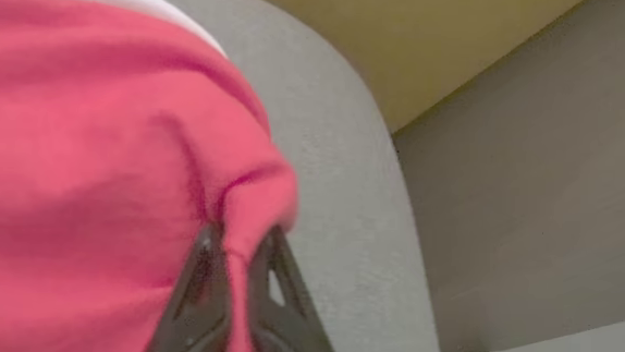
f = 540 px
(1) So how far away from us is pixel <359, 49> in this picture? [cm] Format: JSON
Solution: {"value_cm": 45.4}
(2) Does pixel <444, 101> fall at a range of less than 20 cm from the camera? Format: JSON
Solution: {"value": false}
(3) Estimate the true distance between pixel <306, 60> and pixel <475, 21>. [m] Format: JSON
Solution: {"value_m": 0.185}
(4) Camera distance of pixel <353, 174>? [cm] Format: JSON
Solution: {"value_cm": 29.1}
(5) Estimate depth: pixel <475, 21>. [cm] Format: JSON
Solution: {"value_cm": 44.6}
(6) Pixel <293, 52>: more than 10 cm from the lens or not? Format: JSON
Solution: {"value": true}
